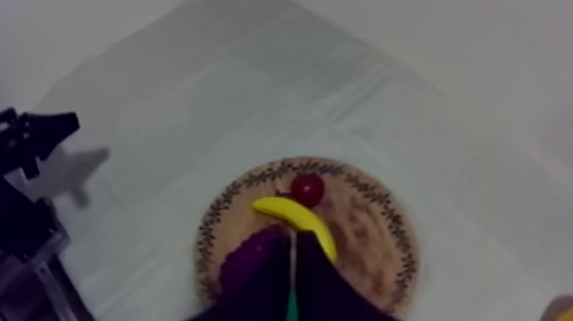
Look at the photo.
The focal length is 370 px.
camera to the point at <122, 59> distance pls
72.7 centimeters

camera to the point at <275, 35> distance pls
73.2 centimeters

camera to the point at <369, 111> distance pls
61.7 centimeters

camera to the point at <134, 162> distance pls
58.7 centimeters

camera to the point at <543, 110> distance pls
51.6 centimeters

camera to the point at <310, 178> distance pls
51.3 centimeters

